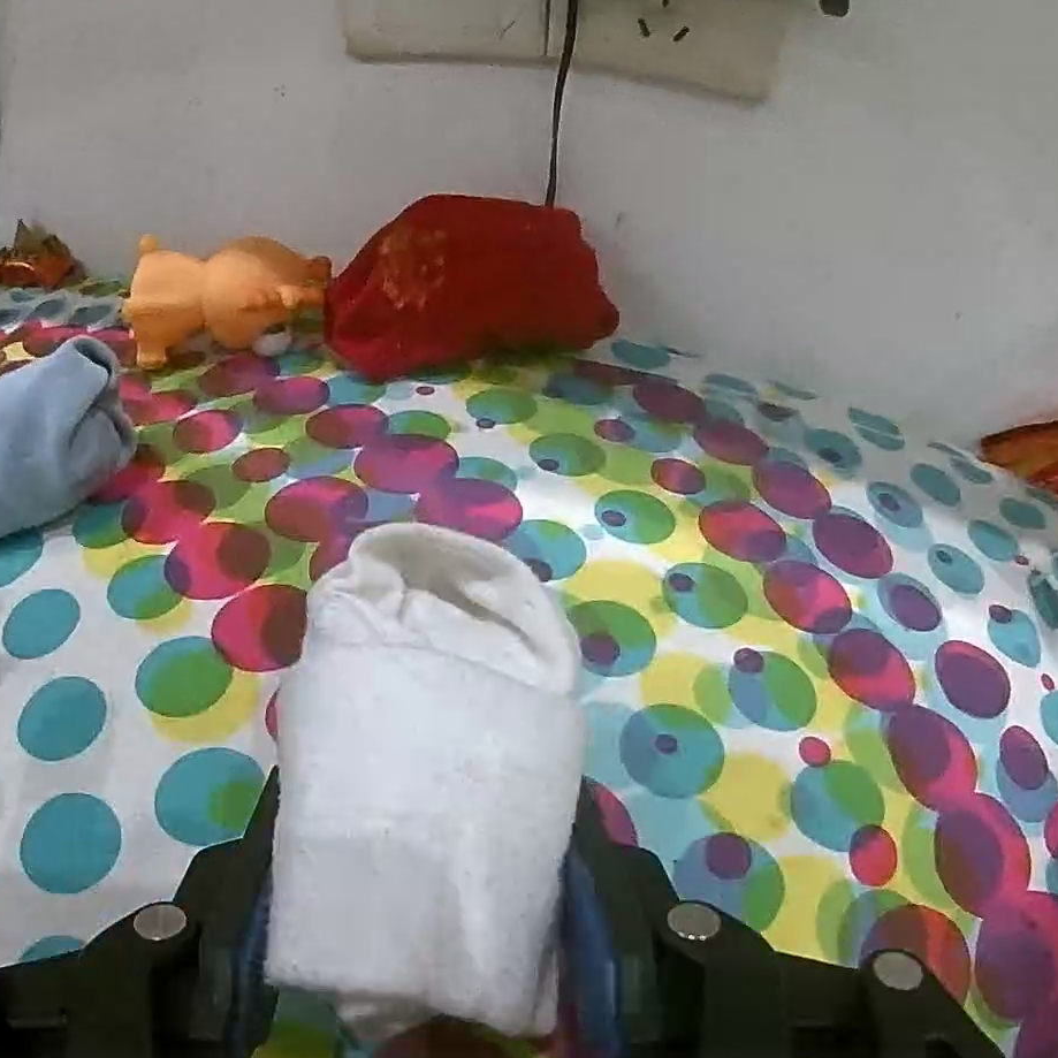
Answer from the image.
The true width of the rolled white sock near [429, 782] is 3.9 centimeters.
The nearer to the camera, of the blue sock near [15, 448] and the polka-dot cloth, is the polka-dot cloth.
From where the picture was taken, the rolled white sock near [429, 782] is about 8.3 centimeters away.
